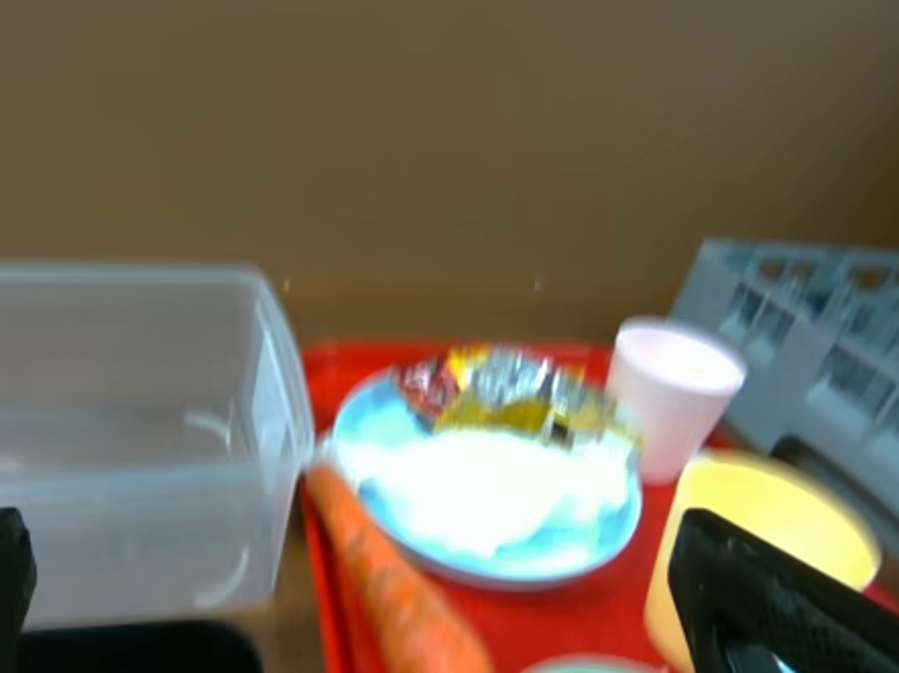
Operator: A person facing toward the camera: which side of the carrot seen at x=430, y=643 is the yellow cup seen at x=751, y=488 on for them, left or right?
A: right
B: left
Robot: B
Operator: If the photo were cut along a vertical line running between the carrot seen at x=430, y=643 and the yellow cup seen at x=751, y=488, which piece would hold the yellow cup seen at x=751, y=488, the right or left one?
A: right
B: left
Robot: A
